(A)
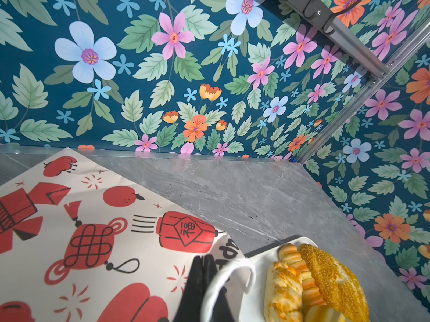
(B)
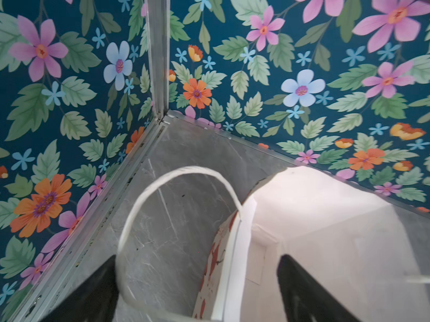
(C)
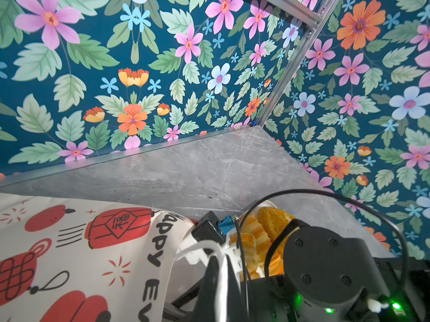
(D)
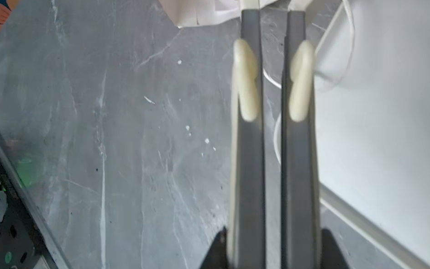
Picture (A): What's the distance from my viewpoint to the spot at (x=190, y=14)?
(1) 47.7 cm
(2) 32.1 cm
(2)
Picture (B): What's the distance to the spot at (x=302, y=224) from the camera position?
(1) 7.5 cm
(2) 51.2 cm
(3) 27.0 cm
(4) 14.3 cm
(3)
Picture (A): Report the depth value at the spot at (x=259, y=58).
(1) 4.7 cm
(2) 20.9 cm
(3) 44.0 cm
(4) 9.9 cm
(3)
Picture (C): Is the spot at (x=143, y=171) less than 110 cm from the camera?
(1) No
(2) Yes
(2)
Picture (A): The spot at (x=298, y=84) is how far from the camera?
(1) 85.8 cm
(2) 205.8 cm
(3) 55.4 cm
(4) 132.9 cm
(3)
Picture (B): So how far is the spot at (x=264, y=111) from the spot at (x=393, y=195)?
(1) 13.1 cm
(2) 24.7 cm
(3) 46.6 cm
(3)
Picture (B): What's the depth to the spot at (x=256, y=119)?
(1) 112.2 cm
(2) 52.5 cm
(2)
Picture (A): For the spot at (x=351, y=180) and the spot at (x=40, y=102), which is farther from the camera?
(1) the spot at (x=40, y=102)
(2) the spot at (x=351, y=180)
(2)
